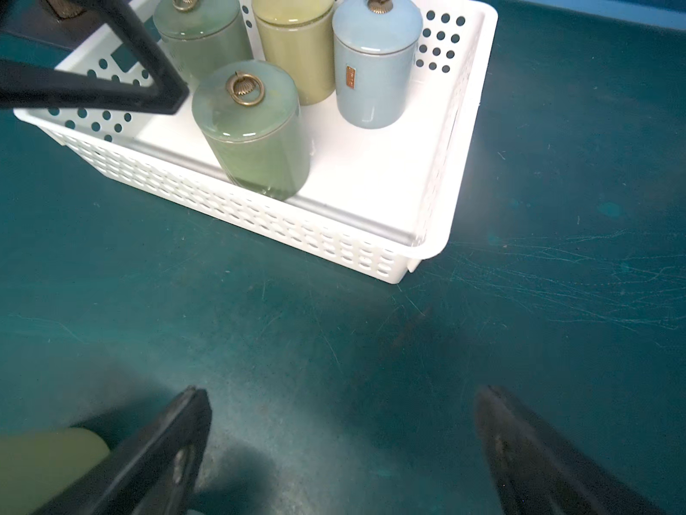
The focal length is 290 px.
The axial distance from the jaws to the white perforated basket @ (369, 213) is 200 millimeters.
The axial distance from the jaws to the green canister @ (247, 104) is 168 millimeters.
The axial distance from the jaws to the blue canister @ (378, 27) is 234 millimeters.
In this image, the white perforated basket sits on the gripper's right.
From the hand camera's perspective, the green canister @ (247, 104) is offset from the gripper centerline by 80 millimeters up.
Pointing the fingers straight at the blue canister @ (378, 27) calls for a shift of 33 millimeters to the right and 133 millimeters up.
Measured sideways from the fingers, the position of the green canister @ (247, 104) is 67 millimeters to the left.
